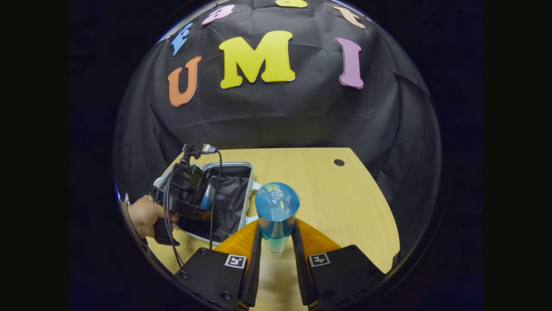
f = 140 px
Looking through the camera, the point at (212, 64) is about 46.6 centimeters away.
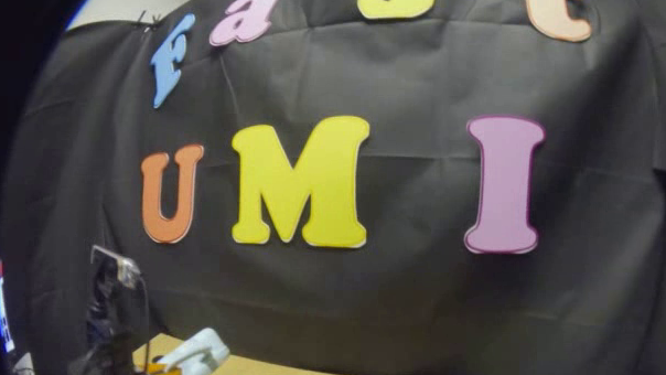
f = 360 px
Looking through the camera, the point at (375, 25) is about 80.9 centimeters away.
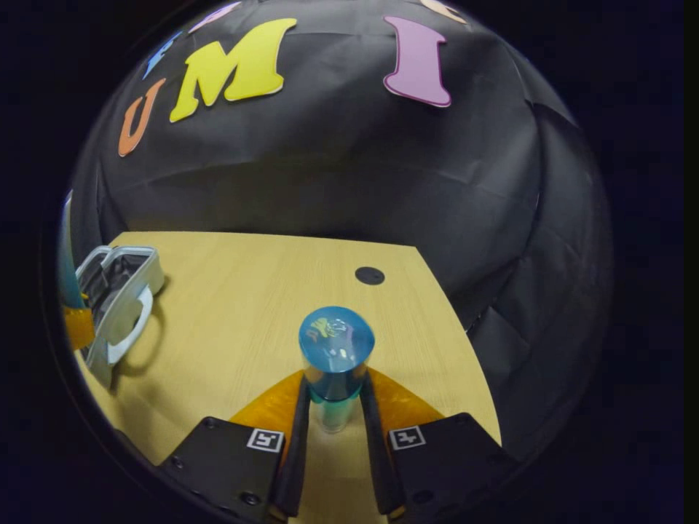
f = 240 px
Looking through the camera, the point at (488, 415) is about 17.4 centimeters away.
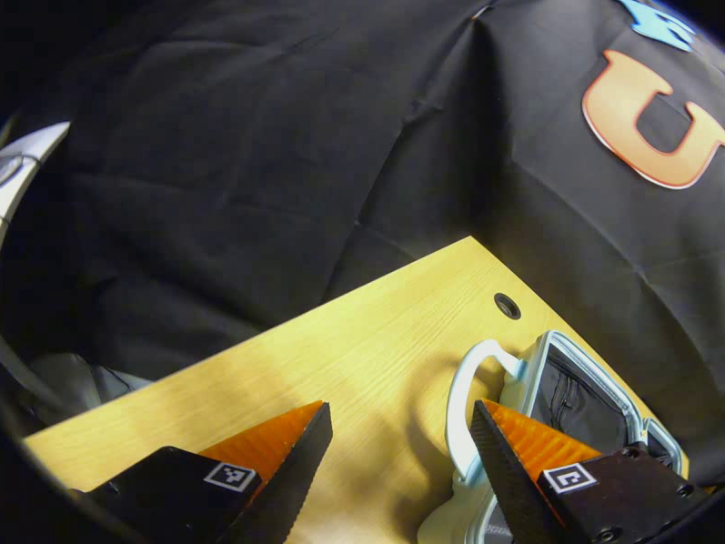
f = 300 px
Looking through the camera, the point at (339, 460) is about 18.3 centimeters away.
